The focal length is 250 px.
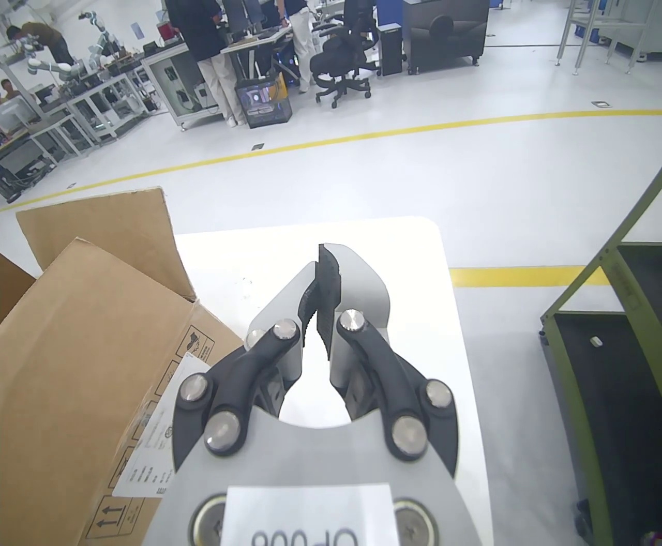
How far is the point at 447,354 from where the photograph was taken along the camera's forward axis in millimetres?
325

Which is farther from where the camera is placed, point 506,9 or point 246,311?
point 506,9

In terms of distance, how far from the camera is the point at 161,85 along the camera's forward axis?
9.747 ft

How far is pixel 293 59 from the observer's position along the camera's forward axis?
9.549 feet

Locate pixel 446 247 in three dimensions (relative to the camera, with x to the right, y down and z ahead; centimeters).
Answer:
(61.2, -7.3, 118.9)

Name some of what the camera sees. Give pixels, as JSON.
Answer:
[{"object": "green metal rack", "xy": [610, 331]}]

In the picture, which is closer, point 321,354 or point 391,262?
point 321,354

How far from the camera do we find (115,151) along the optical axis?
3445 mm

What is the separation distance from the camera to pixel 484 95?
209.2 cm

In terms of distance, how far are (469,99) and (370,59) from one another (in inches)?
56.80

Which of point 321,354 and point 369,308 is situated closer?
point 369,308

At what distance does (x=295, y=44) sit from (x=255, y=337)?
3.66 metres

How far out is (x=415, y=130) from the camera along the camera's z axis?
6.468 feet

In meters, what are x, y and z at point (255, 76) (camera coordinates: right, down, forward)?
(-0.706, -2.032, 2.644)

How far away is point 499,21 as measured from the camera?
3446 millimetres

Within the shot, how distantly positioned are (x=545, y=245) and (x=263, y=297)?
4.233 feet

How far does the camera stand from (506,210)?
124.5 centimetres

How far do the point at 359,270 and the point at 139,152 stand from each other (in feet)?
13.51
